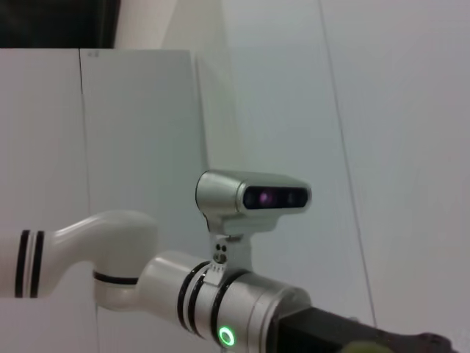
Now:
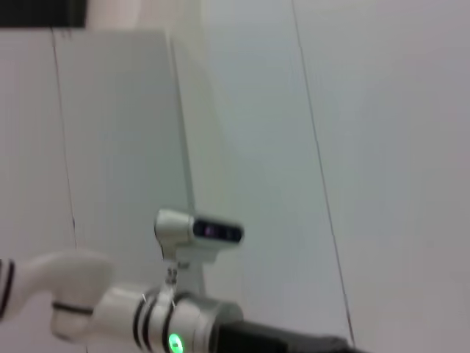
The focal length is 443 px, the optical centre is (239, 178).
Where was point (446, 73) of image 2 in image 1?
out of view
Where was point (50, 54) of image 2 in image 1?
[76, 71]
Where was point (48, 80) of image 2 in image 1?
[72, 97]
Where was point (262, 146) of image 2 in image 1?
[287, 167]
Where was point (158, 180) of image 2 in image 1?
[178, 201]
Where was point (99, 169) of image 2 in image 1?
[119, 188]
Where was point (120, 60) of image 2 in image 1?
[144, 79]
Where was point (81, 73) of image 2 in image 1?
[106, 91]
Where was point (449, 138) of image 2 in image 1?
out of view
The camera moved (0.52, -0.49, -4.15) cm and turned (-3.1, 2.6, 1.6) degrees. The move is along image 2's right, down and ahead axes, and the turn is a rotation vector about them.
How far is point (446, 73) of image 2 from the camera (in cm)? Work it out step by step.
In image 1: out of view, so can't triangulate
Depth ≈ 50.3 cm
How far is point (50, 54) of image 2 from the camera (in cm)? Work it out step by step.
In image 1: (76, 71)
Lens distortion: small
Without the rotation = (76, 71) rotated by (3.1, -2.6, -1.6) degrees = (47, 48)
Parallax in y = 48 − 54 = -6 px, too small to triangulate
Depth ≈ 131.1 cm
